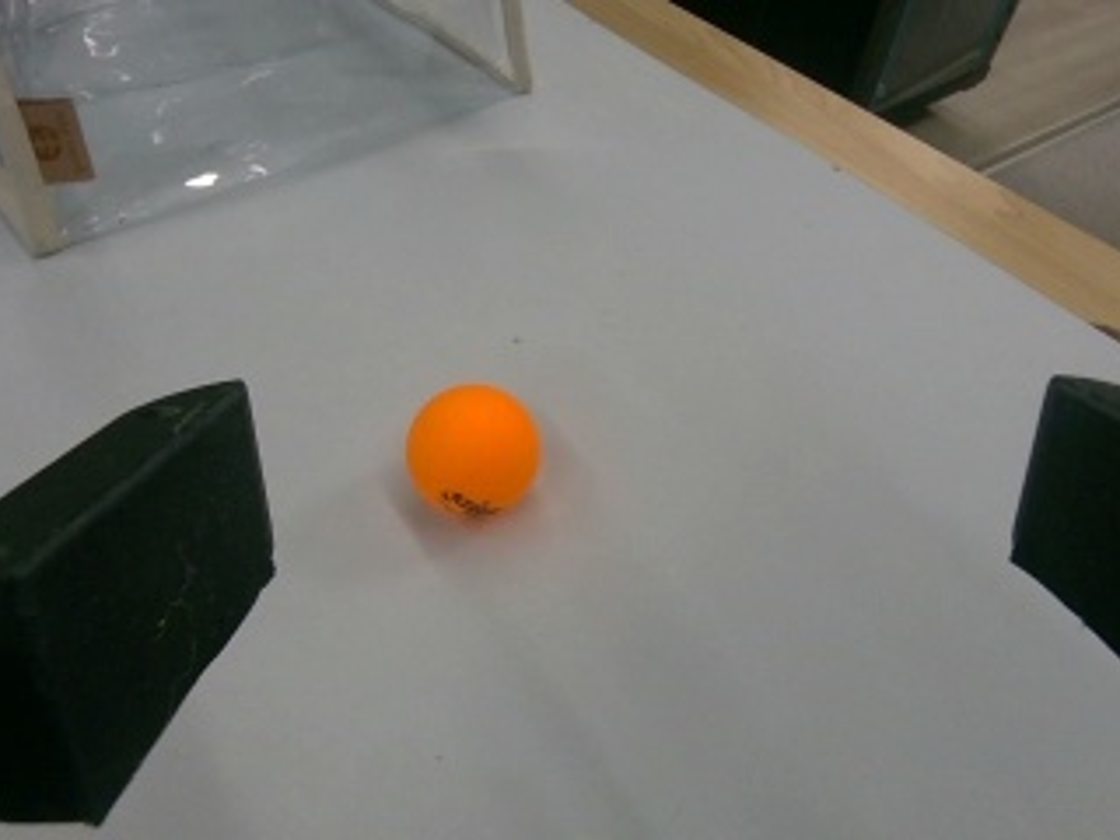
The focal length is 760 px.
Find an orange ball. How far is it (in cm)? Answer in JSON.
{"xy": [474, 453], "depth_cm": 21.2}
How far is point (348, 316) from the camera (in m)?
0.291
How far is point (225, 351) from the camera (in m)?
0.275
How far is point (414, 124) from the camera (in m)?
0.384
